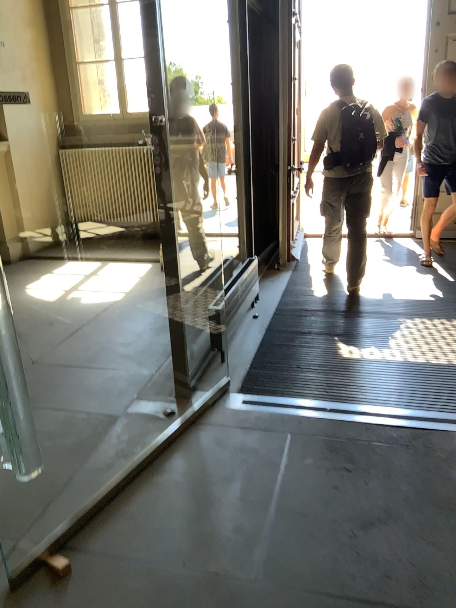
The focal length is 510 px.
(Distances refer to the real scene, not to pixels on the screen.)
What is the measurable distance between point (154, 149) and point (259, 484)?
1.55 meters

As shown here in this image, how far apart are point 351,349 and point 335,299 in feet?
2.97

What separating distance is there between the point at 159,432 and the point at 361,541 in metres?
1.10

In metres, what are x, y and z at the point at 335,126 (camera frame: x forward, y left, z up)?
(3.98, -0.84, 1.34)

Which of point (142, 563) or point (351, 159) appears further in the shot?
point (351, 159)

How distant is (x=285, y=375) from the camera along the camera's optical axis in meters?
3.01

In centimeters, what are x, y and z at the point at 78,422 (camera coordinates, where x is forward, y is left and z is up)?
(262, 76, -64)

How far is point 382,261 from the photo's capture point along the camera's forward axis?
499 centimetres

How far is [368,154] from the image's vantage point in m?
3.94

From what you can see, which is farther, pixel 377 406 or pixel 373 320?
pixel 373 320

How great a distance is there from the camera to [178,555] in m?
1.76

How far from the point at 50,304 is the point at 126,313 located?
71 centimetres

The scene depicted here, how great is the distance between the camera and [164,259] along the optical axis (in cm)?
254

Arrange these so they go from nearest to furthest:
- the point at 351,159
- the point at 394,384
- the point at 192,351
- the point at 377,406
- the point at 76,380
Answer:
the point at 377,406 → the point at 394,384 → the point at 76,380 → the point at 192,351 → the point at 351,159

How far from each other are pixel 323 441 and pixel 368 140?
251 centimetres

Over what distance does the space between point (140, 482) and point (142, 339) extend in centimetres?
156

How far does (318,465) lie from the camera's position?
7.20ft

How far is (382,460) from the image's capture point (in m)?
2.21

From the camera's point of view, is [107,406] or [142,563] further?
[107,406]

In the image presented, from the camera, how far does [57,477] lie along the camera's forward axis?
220 centimetres

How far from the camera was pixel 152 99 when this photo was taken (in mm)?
2336

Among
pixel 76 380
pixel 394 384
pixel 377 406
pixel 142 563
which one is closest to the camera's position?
pixel 142 563

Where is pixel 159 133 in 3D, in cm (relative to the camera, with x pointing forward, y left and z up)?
(232, 31, 75)
